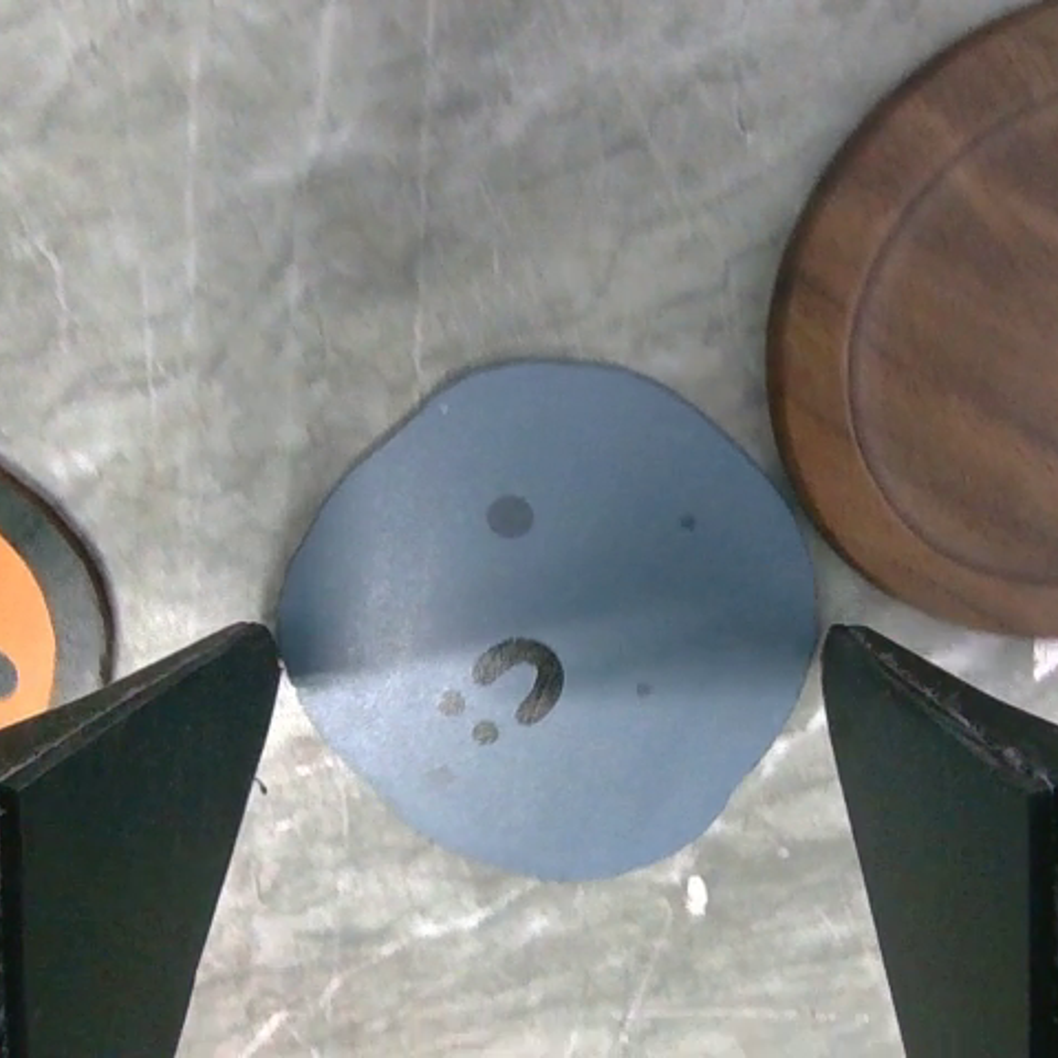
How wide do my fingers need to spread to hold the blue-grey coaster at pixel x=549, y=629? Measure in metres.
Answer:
0.082
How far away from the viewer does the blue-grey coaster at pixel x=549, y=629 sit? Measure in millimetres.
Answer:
150
